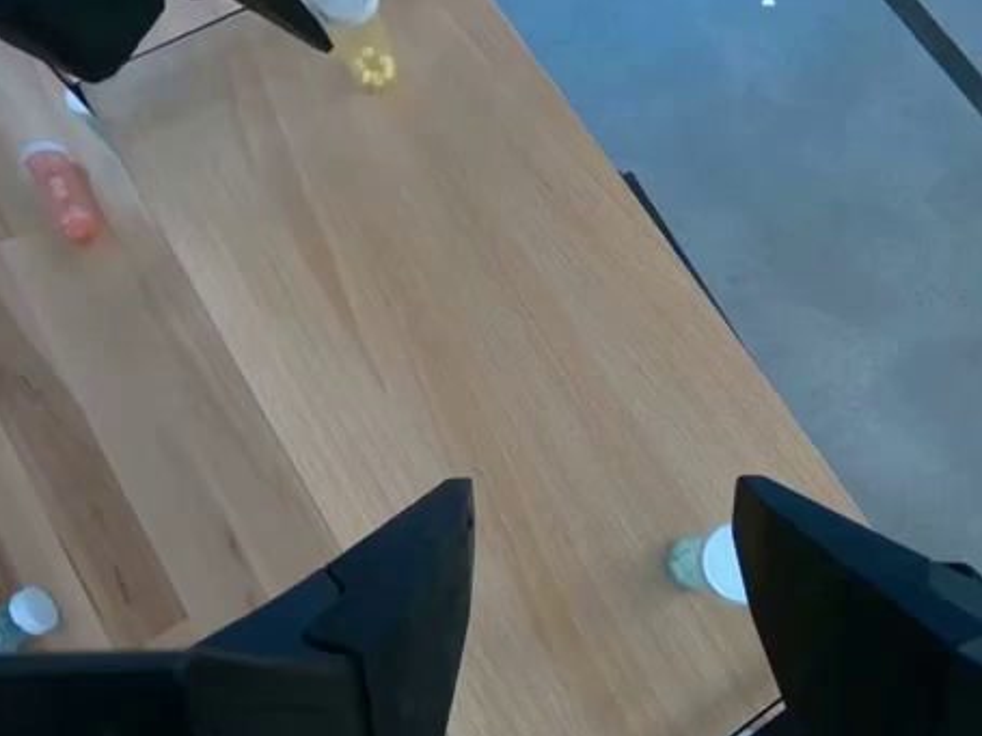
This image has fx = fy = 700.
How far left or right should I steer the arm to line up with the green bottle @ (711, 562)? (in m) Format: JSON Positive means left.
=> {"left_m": -0.043}
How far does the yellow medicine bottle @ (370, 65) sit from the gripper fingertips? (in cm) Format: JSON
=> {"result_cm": 30.4}
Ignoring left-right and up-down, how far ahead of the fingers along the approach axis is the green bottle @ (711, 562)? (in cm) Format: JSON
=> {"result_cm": 10.2}
